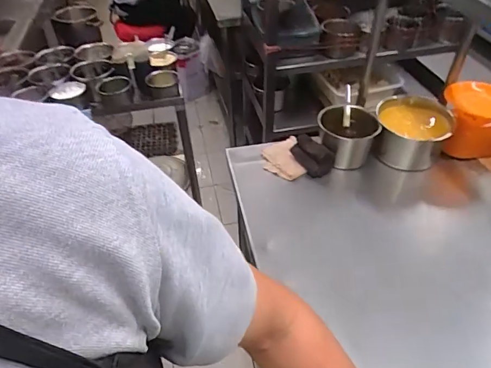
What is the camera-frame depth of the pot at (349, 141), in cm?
108.1
